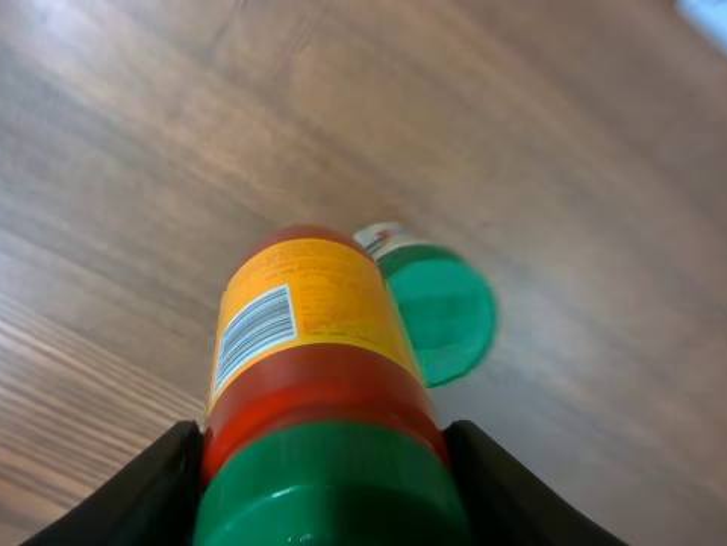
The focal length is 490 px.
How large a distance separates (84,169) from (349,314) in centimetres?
22.6

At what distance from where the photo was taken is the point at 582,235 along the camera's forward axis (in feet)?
1.087

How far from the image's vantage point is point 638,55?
0.305m

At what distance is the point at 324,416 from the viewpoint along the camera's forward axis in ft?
0.252

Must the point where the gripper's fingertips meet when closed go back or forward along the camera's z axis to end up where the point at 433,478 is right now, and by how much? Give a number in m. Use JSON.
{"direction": "back", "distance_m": 0.021}

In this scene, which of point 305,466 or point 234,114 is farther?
point 234,114

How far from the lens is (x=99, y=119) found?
0.252 meters

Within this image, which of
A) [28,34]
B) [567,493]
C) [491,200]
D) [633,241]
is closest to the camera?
[28,34]

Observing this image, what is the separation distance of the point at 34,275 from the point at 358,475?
0.274m

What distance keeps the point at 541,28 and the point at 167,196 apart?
23.4 cm

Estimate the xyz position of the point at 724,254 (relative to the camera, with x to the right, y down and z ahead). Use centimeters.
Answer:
(25.1, -1.3, 35.9)

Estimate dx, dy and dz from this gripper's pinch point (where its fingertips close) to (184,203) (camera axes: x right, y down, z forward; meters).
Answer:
(-0.094, -0.073, 0.178)

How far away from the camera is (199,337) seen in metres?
0.297

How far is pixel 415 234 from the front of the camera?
0.307m

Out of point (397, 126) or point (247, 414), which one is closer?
point (247, 414)

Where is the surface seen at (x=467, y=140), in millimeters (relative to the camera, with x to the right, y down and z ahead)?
(61, -79, 298)

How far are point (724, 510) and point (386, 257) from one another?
412 millimetres

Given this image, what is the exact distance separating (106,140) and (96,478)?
218mm

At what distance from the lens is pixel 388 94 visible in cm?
28.1

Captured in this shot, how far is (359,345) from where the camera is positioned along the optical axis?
0.093m

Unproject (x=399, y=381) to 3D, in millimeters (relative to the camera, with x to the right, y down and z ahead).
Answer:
(6, 20, 90)

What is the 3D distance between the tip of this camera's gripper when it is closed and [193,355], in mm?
228

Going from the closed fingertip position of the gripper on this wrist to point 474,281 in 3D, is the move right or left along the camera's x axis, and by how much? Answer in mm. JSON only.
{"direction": "right", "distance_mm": 59}

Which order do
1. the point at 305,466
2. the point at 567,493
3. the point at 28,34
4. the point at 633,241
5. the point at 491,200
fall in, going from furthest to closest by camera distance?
the point at 567,493 → the point at 633,241 → the point at 491,200 → the point at 28,34 → the point at 305,466

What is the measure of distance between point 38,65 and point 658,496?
1.732ft

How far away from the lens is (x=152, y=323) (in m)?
0.288

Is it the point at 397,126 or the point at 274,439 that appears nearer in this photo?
the point at 274,439
